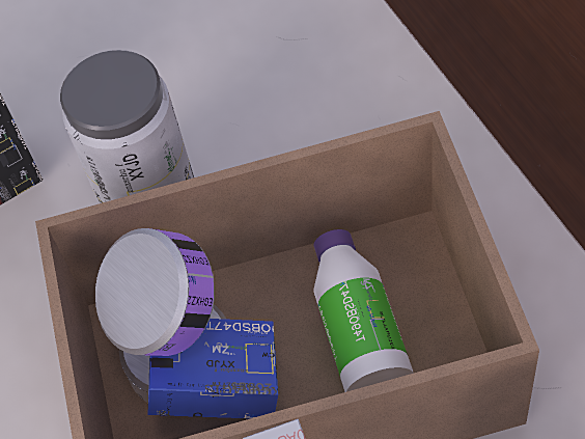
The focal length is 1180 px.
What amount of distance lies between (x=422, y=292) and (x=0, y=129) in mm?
356

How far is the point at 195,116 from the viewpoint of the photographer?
1025 millimetres

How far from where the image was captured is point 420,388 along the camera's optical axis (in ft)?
2.45

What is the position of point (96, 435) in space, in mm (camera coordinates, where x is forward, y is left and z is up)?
(793, 133, -147)

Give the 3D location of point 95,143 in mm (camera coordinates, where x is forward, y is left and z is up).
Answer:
(852, 142, 55)

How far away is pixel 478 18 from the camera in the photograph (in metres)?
1.23

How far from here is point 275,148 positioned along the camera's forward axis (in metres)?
1.00

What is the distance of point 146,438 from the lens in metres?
0.86

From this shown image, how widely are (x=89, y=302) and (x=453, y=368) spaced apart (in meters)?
0.32

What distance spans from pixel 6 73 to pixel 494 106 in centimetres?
53.4

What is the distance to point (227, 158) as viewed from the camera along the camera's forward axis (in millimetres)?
998

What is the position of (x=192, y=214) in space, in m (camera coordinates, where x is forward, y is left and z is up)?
(0.865, 0.074, 0.004)

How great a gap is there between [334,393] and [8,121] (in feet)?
1.10

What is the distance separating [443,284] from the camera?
2.981 feet

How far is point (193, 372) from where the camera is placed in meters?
0.80

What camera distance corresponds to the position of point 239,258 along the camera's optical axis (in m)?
0.93
